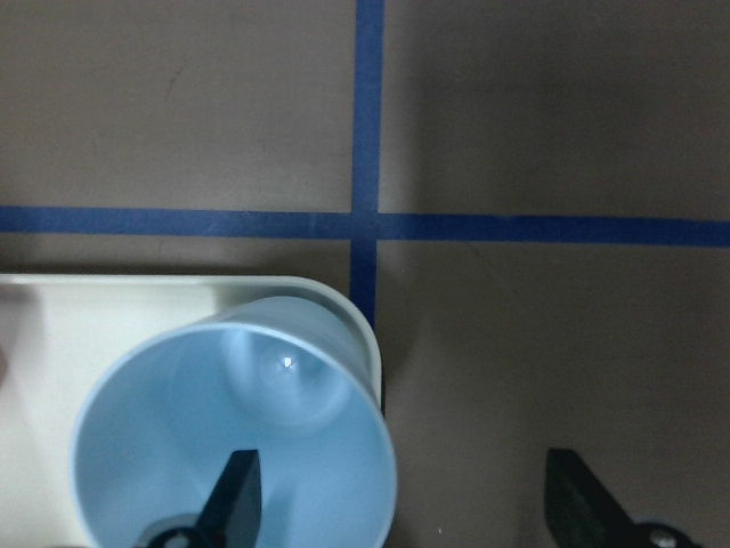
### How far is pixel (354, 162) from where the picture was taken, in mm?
194 mm

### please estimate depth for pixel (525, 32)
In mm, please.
186 mm

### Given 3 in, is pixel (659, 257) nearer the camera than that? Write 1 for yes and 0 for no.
0

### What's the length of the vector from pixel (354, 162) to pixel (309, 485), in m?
0.113 m

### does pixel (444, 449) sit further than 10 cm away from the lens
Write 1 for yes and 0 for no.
1

